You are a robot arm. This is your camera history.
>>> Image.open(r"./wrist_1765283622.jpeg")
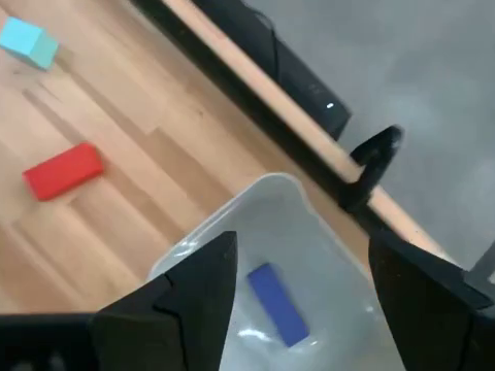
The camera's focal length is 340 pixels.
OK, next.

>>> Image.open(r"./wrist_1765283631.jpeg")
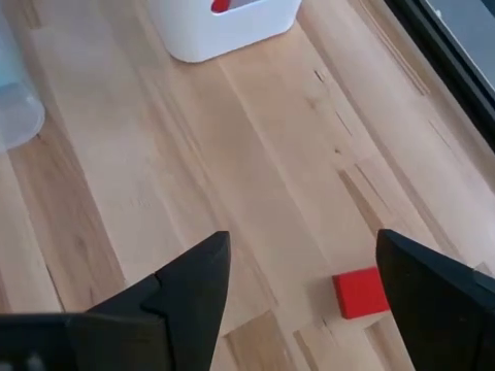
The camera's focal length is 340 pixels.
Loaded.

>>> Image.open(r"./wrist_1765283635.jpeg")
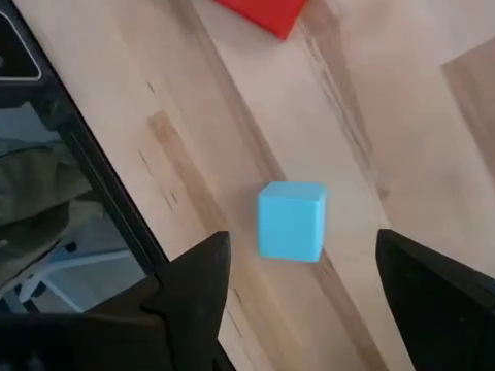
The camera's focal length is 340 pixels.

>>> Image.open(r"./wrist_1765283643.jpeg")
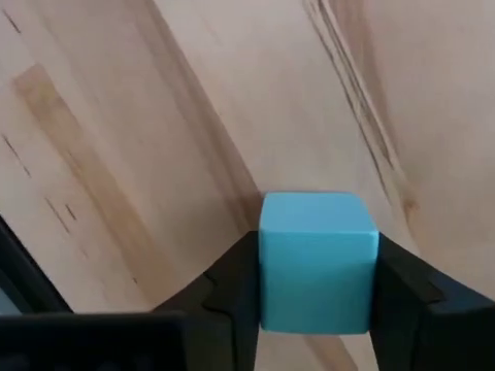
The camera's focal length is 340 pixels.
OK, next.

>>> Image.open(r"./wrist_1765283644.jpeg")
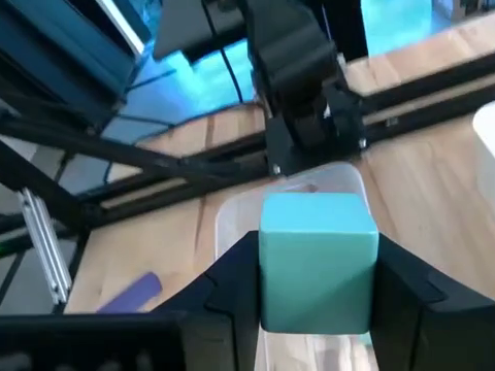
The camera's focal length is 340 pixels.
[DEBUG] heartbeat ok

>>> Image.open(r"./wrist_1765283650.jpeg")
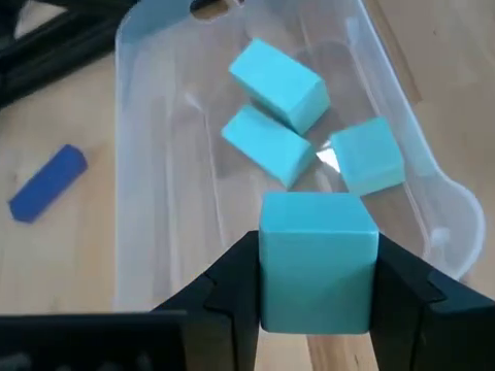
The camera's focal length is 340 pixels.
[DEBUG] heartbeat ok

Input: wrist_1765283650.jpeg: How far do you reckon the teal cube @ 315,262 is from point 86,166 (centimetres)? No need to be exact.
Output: In the real scene, the teal cube @ 315,262 and point 86,166 are separated by 28 cm, point to point.
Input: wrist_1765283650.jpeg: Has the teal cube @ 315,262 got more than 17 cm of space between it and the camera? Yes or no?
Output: No.
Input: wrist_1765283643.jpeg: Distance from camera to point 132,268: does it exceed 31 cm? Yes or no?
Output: No.
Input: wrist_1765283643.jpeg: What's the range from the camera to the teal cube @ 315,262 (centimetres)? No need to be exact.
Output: The distance between the lens and the teal cube @ 315,262 is 8 cm.
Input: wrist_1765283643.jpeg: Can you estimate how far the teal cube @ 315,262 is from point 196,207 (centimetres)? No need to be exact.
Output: Measured point to point, point 196,207 and the teal cube @ 315,262 are 5 cm apart.
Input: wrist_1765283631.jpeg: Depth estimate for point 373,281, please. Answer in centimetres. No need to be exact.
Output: Seen from the camera, point 373,281 lies at a depth of 23 cm.
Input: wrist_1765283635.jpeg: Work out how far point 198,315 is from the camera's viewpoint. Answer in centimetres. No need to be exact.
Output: The camera's distance to point 198,315 comes out to 8 cm.
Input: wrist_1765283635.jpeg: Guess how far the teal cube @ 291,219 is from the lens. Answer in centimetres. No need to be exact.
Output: The distance between the lens and the teal cube @ 291,219 is 15 cm.
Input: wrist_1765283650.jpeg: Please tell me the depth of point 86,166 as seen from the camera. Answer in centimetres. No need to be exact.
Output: From where the picture was taken, point 86,166 is about 31 cm away.
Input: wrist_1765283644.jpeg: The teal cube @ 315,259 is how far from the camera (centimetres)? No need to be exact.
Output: Along the camera's viewing axis, the teal cube @ 315,259 is 8 cm out.
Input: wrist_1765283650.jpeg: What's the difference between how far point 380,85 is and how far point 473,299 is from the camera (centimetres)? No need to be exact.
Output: Depth-wise, point 380,85 exceeds point 473,299 by 15 cm.
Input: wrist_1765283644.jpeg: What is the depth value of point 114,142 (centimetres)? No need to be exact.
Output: From where the picture was taken, point 114,142 is about 42 cm away.
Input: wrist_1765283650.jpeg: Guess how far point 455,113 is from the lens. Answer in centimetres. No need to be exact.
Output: Point 455,113 appears at a camera distance of 18 cm.
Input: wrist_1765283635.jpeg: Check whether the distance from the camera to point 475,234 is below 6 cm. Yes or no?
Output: No.
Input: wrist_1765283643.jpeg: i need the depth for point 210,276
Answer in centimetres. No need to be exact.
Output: The distance between the lens and point 210,276 is 7 cm.
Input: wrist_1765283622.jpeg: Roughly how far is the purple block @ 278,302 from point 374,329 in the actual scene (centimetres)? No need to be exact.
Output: The distance separating the purple block @ 278,302 and point 374,329 is roughly 10 cm.
